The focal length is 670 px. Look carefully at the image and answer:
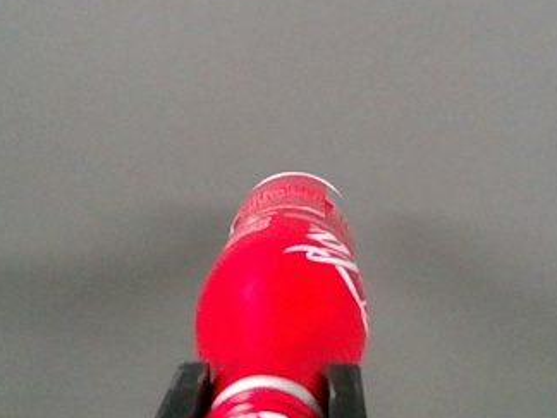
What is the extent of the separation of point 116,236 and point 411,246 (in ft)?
0.64

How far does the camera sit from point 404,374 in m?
0.45

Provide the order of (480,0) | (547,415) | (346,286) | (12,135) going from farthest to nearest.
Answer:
(547,415) > (12,135) > (480,0) > (346,286)

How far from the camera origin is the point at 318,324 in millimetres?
162

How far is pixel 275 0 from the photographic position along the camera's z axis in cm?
39.6

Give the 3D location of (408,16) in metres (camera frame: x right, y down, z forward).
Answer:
(0.079, -0.117, 0.394)

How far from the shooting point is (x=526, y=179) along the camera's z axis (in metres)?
0.41

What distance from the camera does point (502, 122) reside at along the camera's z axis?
406 millimetres

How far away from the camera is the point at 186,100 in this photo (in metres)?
0.41

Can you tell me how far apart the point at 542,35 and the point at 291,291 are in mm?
301

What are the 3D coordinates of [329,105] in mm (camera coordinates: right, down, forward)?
(32, -64, 410)

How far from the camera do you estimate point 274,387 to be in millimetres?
137

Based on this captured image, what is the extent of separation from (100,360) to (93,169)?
134 mm

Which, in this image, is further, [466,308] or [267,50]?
[466,308]

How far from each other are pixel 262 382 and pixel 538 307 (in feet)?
1.13

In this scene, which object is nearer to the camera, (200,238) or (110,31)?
(110,31)

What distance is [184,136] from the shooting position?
0.42 m

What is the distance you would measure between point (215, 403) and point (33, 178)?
33.5cm

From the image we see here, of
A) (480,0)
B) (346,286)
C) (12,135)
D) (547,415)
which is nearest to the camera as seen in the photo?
(346,286)

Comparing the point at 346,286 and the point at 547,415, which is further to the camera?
the point at 547,415

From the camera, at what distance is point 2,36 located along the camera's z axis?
16.21 inches

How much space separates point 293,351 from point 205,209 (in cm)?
28.6

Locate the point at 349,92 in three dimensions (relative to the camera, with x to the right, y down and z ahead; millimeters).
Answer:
(44, -73, 407)
